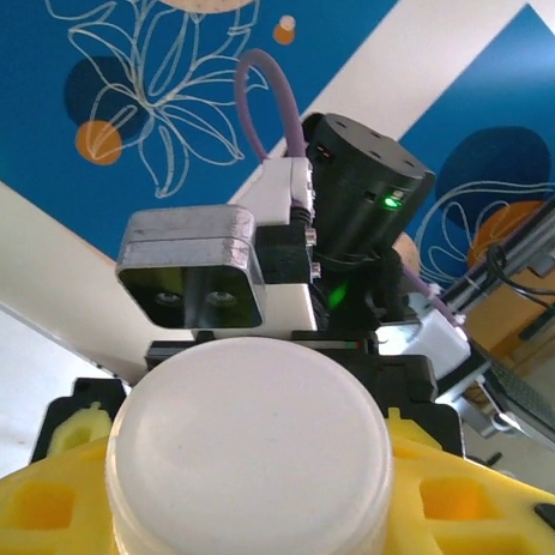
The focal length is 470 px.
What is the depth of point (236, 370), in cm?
7.3
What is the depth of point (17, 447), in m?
0.524
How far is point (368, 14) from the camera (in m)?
0.577
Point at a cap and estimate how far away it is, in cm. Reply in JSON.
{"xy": [249, 462], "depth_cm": 6.1}
